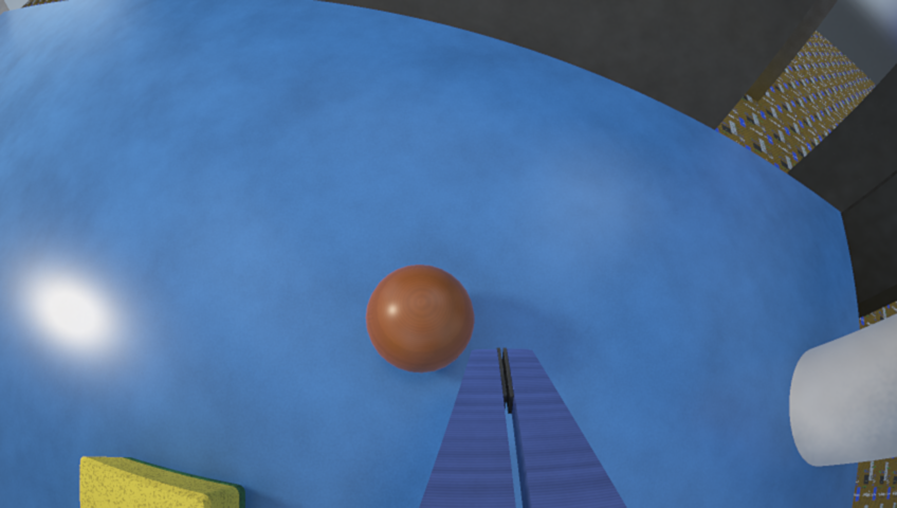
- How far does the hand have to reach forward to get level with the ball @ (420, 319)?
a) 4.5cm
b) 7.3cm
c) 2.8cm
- c) 2.8cm
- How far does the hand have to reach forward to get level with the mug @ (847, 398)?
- 1.1cm.
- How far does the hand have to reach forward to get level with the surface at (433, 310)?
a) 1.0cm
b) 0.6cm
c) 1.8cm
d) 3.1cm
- d) 3.1cm
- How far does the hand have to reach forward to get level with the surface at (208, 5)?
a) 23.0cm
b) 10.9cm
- a) 23.0cm
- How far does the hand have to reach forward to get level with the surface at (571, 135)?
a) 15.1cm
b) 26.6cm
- a) 15.1cm
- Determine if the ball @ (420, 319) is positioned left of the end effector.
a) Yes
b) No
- a) Yes
